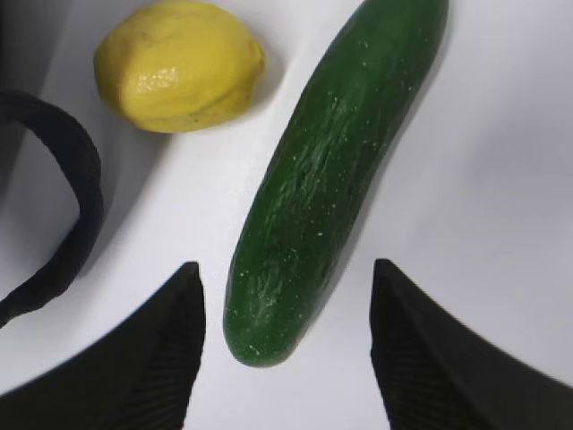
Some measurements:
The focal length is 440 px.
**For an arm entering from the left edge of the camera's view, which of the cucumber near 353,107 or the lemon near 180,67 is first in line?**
the lemon

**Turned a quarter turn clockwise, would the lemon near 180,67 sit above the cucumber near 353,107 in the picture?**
yes

